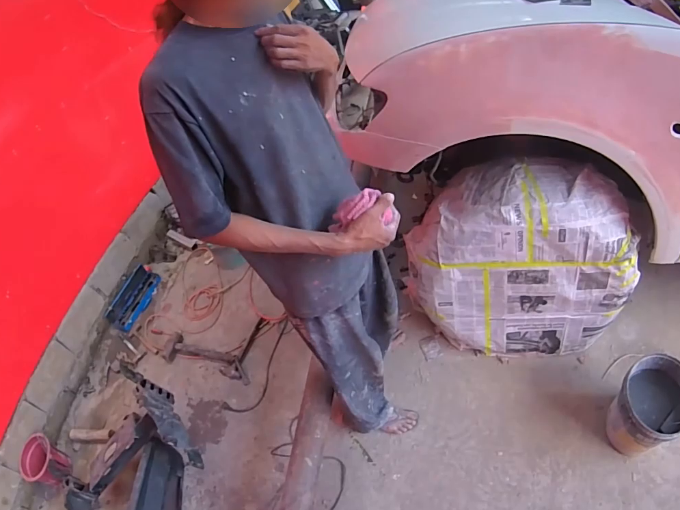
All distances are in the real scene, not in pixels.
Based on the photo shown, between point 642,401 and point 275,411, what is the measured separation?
1.523 m

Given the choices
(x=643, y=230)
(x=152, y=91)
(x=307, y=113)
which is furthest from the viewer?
(x=643, y=230)

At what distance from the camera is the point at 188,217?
2.354ft

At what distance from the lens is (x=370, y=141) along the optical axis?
1.177m

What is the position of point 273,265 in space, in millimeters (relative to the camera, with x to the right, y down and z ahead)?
(-147, 21, 915)

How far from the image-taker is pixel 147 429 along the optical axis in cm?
147.7

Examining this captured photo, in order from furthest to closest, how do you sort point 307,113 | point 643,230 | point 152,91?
1. point 643,230
2. point 307,113
3. point 152,91

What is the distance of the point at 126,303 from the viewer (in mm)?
2416

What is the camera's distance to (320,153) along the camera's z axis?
2.681 feet

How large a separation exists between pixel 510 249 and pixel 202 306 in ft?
5.704

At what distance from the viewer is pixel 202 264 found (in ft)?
8.203

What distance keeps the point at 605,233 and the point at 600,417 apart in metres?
0.748

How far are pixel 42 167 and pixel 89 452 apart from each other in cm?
155.9

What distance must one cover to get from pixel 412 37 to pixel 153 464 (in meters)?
1.823

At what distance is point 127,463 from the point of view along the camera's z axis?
152.8 cm

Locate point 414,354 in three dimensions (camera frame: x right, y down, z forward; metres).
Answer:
(0.319, 0.421, 1.724)

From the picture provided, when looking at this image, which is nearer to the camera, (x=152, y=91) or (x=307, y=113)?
(x=152, y=91)

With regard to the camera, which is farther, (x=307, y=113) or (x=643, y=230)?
(x=643, y=230)

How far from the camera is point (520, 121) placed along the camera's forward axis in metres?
0.916

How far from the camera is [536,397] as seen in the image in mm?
1457

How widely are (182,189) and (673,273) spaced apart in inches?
81.78

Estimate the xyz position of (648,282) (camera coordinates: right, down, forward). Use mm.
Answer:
(1452, 82, 1571)
